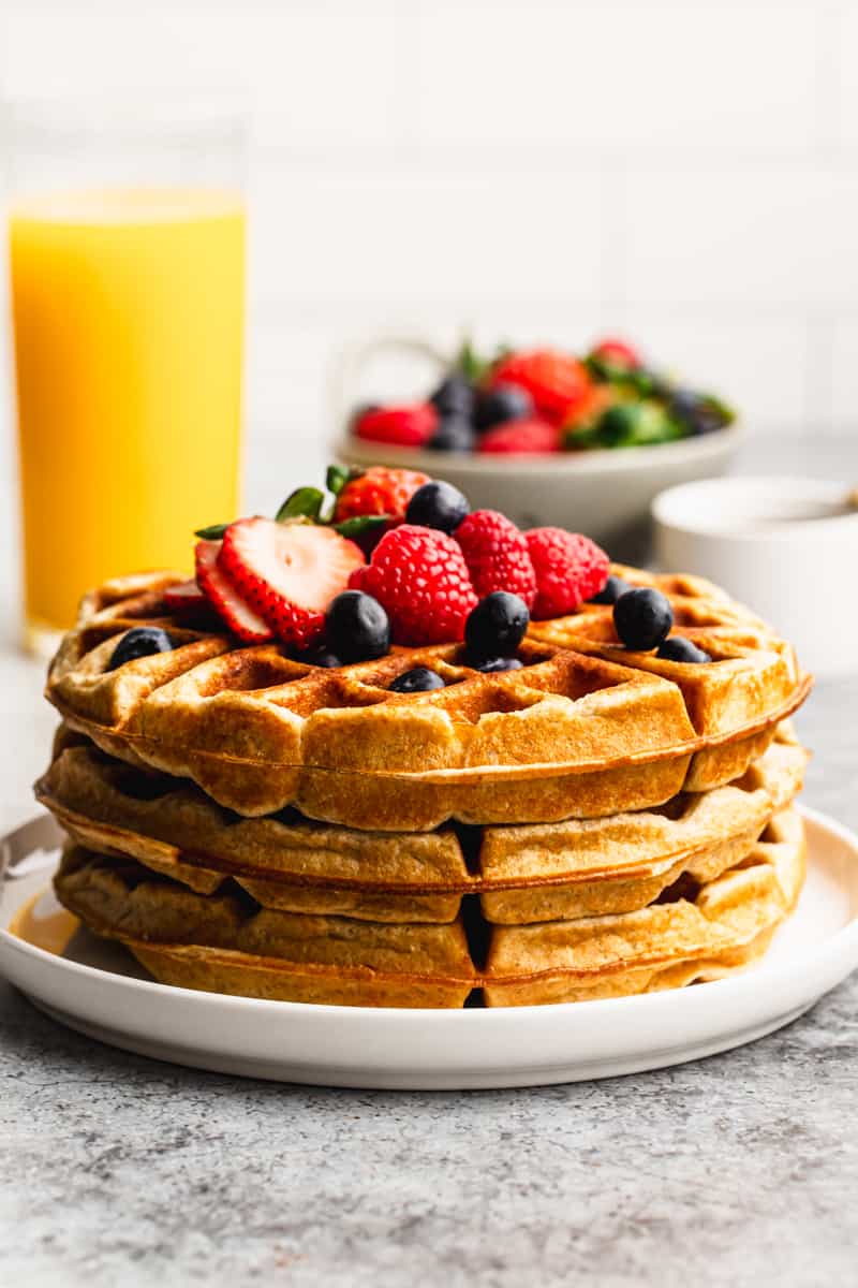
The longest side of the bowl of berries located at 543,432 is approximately 5.6 inches.
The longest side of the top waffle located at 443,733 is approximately 6.3 inches.
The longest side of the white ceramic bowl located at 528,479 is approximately 5.6 inches.
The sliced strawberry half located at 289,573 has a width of 1.1 inches.
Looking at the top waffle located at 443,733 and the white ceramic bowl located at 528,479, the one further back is the white ceramic bowl.
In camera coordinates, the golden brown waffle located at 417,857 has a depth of 24.0 inches.
